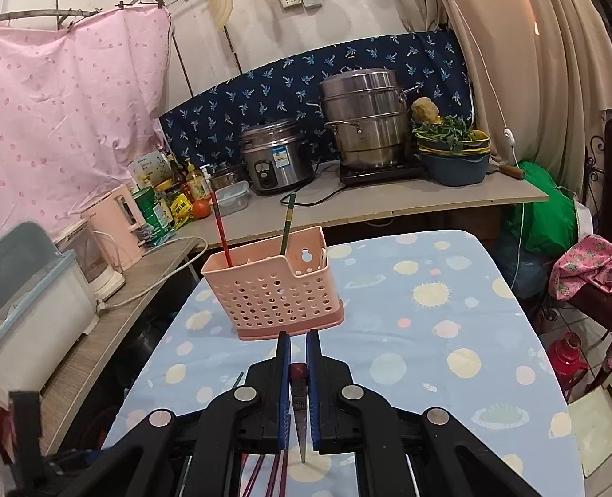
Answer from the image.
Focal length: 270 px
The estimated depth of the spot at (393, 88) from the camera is 70 centimeters.
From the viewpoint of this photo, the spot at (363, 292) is 47 centimeters away.
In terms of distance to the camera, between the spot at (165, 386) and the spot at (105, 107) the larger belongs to the spot at (105, 107).
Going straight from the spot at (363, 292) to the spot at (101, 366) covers 52 centimeters.
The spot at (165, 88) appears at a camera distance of 114 centimeters.
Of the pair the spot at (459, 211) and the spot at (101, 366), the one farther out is the spot at (459, 211).
